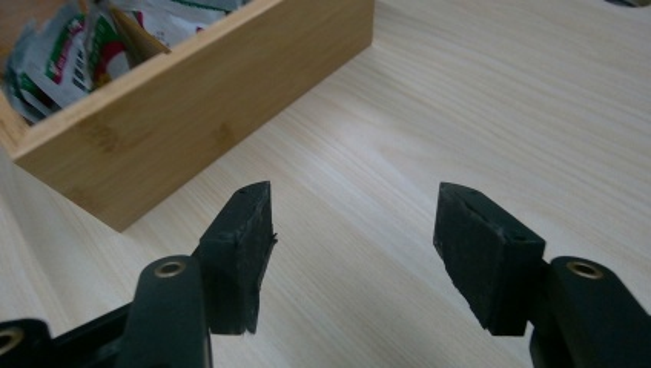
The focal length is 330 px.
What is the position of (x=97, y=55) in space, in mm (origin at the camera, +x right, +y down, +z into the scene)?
(-132, -74, 192)

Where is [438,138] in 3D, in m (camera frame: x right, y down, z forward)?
(0.074, -0.029, 0.219)

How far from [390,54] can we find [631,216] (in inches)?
7.42

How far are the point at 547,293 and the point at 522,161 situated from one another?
0.537ft

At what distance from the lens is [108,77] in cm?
19.6

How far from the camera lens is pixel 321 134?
227mm

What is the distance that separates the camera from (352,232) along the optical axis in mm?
187

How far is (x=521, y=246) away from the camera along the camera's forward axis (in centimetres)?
6.7

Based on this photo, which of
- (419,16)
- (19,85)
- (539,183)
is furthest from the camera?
(419,16)

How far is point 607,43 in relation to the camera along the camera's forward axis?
258mm

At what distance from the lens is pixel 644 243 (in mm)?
173

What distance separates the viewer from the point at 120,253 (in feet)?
0.62

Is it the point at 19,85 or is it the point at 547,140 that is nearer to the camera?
the point at 19,85

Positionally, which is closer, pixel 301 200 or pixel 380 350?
pixel 380 350

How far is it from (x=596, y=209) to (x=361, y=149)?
137 millimetres

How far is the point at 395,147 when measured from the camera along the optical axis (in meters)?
0.22

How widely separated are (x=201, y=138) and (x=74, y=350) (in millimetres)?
154

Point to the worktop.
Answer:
(490, 108)
